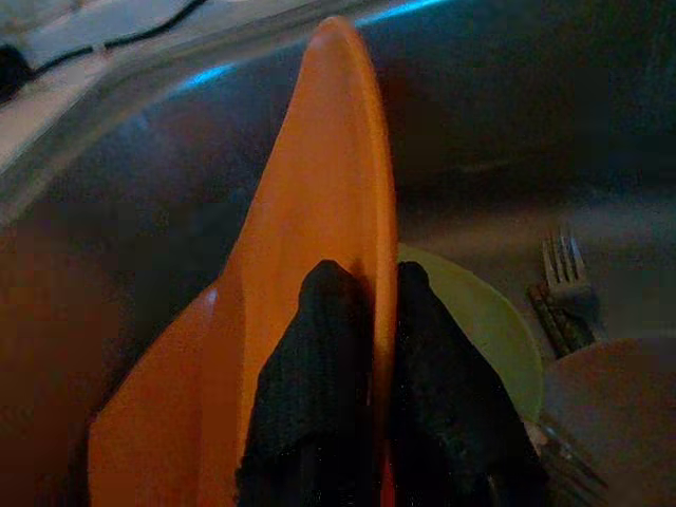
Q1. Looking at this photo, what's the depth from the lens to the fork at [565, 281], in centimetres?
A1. ~27.3 centimetres

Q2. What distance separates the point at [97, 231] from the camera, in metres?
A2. ~0.255 metres

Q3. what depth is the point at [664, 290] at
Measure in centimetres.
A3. ~25.5 centimetres

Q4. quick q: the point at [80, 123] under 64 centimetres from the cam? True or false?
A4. true

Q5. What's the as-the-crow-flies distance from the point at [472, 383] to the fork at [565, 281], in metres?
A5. ~0.248 metres

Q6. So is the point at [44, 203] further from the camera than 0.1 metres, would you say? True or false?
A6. true

